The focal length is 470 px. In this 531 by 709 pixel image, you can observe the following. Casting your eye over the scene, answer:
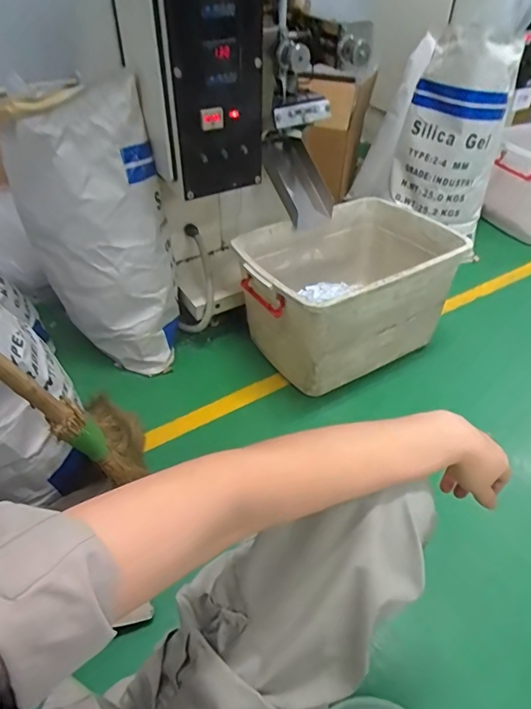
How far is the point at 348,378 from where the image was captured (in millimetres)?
1225

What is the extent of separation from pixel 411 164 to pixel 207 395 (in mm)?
1130

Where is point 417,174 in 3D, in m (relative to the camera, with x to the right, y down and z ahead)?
(0.554, -0.656, 1.699)

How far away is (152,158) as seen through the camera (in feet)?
3.814

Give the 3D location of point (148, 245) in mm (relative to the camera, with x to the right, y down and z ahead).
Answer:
(-299, -279, 1194)

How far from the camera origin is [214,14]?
0.962 metres

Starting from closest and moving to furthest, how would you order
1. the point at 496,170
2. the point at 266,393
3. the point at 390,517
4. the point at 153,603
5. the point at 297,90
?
the point at 390,517
the point at 153,603
the point at 266,393
the point at 297,90
the point at 496,170

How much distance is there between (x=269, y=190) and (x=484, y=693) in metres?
1.341

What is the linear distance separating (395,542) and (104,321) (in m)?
1.008

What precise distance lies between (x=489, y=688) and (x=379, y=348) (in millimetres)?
724

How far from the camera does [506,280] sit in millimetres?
1701

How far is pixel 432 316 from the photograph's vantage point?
1.298m

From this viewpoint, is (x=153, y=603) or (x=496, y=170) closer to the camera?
(x=153, y=603)

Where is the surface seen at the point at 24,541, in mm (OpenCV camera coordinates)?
(-130, 100, 251)

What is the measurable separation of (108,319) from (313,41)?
94.6 cm

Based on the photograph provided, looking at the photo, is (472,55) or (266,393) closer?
(266,393)

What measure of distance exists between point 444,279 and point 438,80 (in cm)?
84.2

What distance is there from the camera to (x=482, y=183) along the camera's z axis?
1.673 meters

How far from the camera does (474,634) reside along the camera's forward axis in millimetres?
855

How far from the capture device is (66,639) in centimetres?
24.5

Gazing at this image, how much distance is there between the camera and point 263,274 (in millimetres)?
1098

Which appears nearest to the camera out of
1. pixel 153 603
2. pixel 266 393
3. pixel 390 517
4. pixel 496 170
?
pixel 390 517

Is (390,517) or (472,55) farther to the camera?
(472,55)
